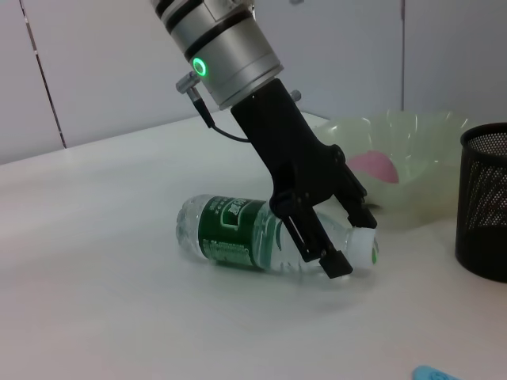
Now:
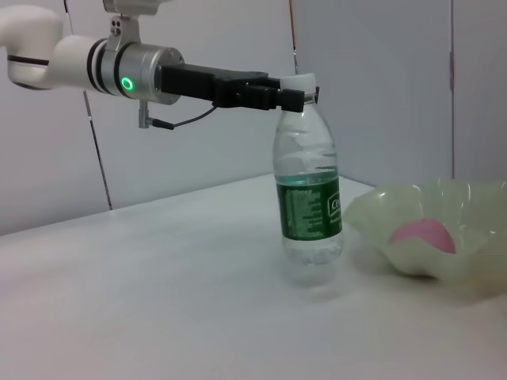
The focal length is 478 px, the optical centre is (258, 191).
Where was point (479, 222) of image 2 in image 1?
[424, 152]
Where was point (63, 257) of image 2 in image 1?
[18, 197]
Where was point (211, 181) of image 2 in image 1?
[167, 116]
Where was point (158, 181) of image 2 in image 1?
[112, 117]
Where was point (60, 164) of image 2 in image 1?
[7, 101]
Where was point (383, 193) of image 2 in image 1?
[335, 127]
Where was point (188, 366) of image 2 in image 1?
[146, 296]
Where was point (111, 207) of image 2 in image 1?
[65, 145]
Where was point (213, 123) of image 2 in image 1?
[166, 55]
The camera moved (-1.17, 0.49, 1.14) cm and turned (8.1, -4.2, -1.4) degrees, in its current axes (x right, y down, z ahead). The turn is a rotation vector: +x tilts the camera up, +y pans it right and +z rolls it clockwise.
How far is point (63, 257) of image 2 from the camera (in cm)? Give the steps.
In image 1: (18, 197)
Lens distortion: small
With the camera's turn undone = (18, 197) rotated by (-8.1, 4.2, 1.4) degrees = (57, 258)
Parallax in x = 57 - 63 = -6 px, too small to triangulate
Estimated depth: about 66.1 cm
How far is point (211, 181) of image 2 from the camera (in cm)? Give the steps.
In image 1: (167, 116)
Lens distortion: small
With the camera's turn undone = (167, 116) rotated by (-8.1, 4.2, 1.4) degrees = (205, 183)
Parallax in x = 205 - 211 = -6 px, too small to triangulate
Estimated depth: about 93.9 cm
